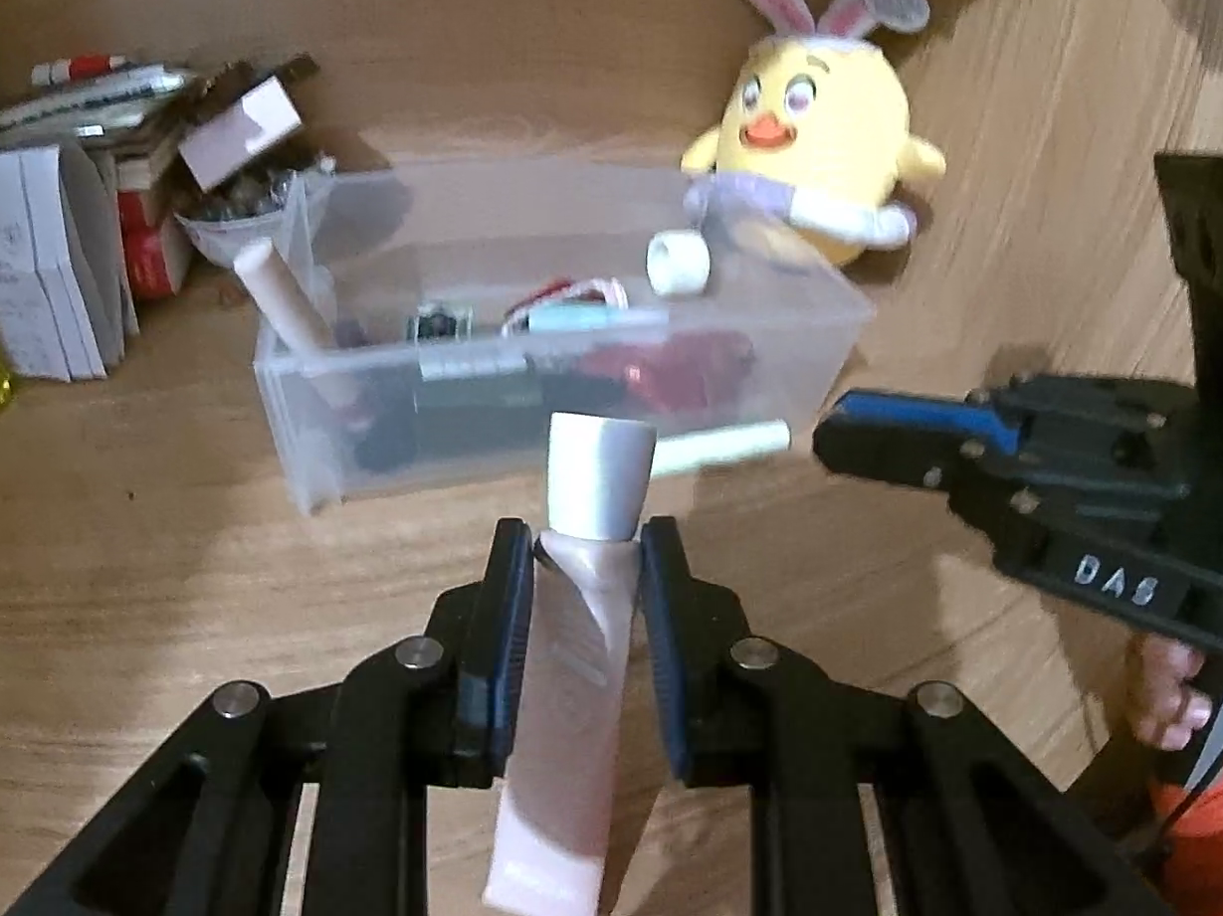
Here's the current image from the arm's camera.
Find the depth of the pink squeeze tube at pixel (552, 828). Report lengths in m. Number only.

0.111

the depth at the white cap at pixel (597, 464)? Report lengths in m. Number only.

0.115

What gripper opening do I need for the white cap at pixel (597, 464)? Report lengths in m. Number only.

0.020

